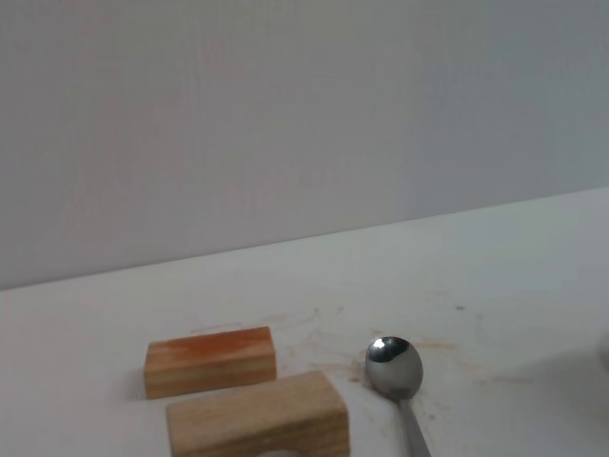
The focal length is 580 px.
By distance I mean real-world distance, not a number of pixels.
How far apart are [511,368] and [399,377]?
5.8 cm

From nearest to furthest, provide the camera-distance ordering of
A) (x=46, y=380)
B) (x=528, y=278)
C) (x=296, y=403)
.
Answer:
(x=296, y=403) < (x=46, y=380) < (x=528, y=278)

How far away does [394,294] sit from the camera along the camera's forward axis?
1.227 feet

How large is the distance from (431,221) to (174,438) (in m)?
0.38

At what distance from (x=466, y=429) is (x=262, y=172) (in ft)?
0.94

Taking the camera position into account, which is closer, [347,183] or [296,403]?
[296,403]

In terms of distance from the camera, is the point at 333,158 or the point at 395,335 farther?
the point at 333,158

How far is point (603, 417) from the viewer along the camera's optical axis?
0.24 m

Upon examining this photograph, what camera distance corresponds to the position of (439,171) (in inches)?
21.27

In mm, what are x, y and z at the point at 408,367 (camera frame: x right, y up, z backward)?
(51, -63, -269)

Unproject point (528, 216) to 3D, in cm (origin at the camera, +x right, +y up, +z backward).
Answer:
(20.8, 1.3, -52.9)

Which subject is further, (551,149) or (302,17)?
(551,149)

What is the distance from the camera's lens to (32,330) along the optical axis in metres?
0.36

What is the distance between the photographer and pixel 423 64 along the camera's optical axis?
497 millimetres

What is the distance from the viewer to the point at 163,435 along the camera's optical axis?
9.78 inches

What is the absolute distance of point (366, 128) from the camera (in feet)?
1.63

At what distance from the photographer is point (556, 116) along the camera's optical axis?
1.874 feet

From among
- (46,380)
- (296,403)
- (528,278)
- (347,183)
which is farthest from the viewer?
(347,183)

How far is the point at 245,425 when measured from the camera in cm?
20.0

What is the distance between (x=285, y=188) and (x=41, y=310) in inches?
8.22

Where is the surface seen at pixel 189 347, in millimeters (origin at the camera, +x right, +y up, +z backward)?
(-53, -57, -282)

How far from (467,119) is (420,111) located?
53mm

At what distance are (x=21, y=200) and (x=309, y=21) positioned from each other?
250 millimetres
